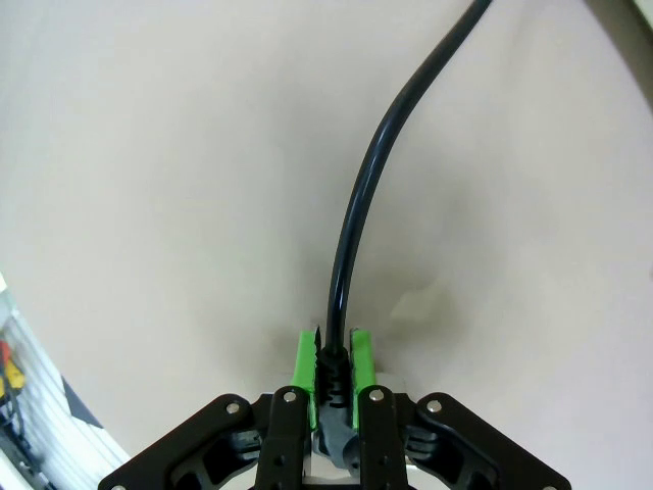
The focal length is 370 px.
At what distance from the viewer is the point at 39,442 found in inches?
17.36

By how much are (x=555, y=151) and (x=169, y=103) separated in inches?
7.21

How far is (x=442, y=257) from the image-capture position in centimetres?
16.0

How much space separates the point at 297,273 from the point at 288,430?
8.8 centimetres

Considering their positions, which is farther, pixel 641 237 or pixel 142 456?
pixel 641 237

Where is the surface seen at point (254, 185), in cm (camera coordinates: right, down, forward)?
(-3.3, -3.1, 16.3)

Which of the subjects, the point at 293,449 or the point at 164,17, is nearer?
the point at 293,449

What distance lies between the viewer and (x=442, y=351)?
0.170 metres

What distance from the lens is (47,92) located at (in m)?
0.164

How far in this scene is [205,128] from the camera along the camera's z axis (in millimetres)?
159

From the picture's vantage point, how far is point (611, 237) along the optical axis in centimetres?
14.7

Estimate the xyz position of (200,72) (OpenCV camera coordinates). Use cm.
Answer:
(-6.0, -8.5, 15.3)

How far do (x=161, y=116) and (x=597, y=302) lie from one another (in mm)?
239

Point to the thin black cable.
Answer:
(357, 214)

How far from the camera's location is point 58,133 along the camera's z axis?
0.552ft

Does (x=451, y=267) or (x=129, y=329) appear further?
(x=129, y=329)

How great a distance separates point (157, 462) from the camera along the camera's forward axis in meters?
0.074

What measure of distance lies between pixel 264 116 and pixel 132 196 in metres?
0.080
